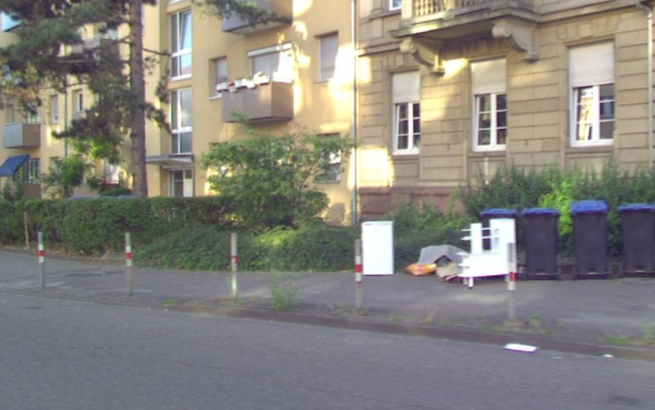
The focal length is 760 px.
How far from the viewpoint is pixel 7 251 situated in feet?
62.1

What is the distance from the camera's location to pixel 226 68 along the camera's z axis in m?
24.7

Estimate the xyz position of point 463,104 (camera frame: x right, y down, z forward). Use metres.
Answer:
(3.21, -2.29, 17.67)

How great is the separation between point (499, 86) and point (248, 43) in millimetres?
9419

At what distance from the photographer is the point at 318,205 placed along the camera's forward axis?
2001 cm

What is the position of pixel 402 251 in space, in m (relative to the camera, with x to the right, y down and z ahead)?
(1.31, 0.78, 13.18)

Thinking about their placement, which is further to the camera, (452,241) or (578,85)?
(578,85)

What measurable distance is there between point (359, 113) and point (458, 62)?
11.5ft

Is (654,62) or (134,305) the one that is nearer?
(134,305)

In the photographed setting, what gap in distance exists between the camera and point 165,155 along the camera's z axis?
28.1m

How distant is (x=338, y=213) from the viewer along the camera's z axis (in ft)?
68.4

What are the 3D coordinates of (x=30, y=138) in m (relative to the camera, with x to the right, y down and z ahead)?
(-13.73, -3.01, 35.76)

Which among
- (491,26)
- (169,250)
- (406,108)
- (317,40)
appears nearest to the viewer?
(169,250)

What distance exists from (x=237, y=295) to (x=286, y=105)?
1215cm

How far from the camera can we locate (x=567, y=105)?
51.7ft

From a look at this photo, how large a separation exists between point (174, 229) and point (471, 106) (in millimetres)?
7369

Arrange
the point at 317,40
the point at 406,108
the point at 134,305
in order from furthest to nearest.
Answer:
the point at 317,40 > the point at 406,108 > the point at 134,305

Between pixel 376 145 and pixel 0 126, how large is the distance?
89.1ft

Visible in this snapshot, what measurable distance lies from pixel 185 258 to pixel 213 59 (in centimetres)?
1216

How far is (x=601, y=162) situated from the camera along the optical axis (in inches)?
595

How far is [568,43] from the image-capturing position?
15.7 meters

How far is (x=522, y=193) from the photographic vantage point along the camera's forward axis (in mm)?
13573

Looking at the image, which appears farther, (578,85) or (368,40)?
(368,40)
